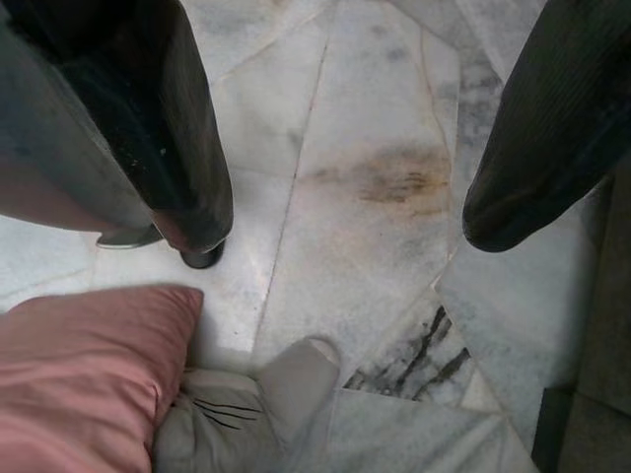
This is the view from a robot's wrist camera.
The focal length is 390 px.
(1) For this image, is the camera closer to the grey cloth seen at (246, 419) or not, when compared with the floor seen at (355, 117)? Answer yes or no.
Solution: Yes.
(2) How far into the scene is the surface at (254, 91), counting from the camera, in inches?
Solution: Roughly 24.4 inches.
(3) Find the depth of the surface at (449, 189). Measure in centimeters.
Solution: Roughly 63.9 centimeters.
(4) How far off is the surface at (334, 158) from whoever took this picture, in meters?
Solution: Roughly 0.629 meters.
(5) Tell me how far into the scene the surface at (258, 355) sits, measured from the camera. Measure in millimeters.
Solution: Roughly 600 millimeters.
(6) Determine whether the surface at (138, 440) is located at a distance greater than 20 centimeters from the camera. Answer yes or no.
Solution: Yes.
